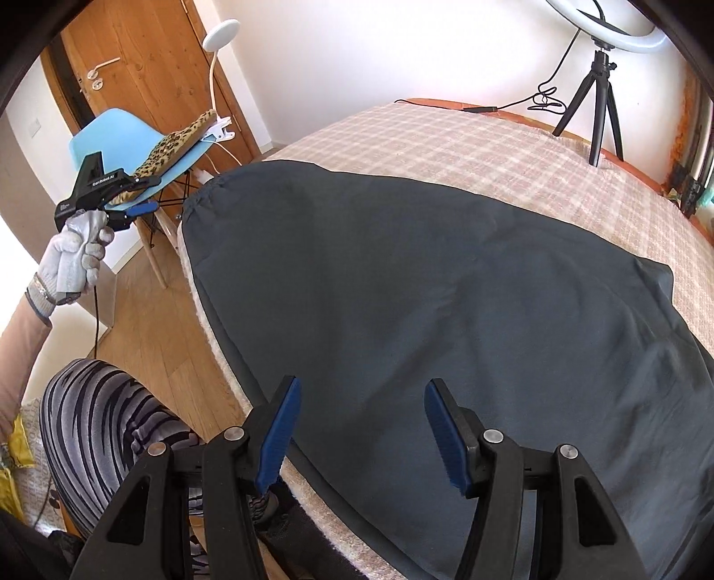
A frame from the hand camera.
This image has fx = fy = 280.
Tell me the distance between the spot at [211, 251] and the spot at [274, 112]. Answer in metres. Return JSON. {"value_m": 1.369}
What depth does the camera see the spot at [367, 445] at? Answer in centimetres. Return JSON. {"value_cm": 14.1}
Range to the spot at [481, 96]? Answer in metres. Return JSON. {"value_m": 0.421}
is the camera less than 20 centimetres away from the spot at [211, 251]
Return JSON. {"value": false}
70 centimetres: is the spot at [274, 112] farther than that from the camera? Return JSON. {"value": true}
